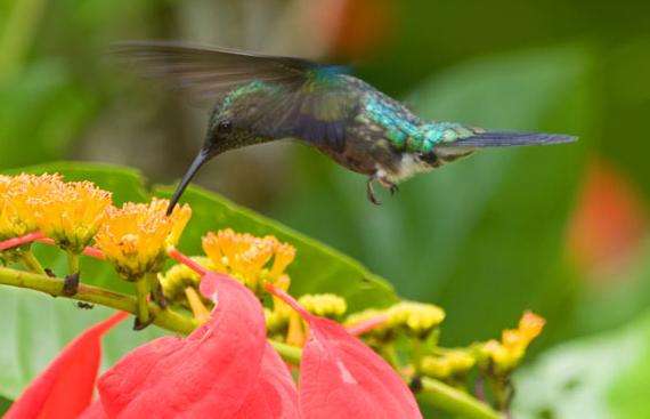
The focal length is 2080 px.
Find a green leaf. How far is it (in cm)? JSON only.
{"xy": [307, 258], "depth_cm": 45.7}
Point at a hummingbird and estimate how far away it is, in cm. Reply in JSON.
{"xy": [315, 113], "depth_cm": 44.2}
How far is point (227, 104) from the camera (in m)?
0.43
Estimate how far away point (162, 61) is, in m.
0.44
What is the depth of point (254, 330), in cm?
37.3
